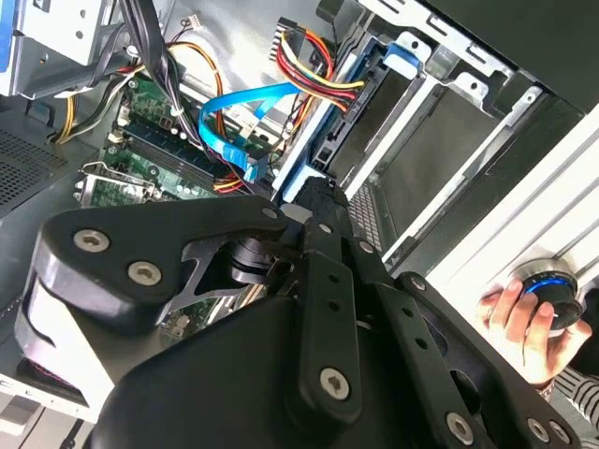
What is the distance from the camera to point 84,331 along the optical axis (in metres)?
0.064

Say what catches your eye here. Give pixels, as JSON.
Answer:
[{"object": "cage", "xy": [404, 140]}]

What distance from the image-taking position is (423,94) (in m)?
0.186

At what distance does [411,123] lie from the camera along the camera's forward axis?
34.2 cm

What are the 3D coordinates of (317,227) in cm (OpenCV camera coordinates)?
(0.7, 0.2, 13.0)

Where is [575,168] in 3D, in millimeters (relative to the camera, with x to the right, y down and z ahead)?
(271, -53, 359)

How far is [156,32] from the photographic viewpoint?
0.212 metres

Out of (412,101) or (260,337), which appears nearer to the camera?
(260,337)

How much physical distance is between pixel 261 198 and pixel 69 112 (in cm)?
28.8

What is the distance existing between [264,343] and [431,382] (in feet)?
0.111

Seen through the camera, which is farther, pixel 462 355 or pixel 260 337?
pixel 462 355

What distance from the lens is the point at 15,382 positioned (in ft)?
1.040

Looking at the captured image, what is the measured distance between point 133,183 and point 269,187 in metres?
0.157

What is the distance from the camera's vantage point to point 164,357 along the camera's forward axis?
0.200ft

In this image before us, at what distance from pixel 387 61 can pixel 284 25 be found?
0.190 feet

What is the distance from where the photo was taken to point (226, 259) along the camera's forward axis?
0.109m

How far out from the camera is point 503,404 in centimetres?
8.4

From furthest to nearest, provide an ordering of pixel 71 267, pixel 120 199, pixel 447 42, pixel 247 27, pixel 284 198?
pixel 120 199, pixel 247 27, pixel 284 198, pixel 447 42, pixel 71 267
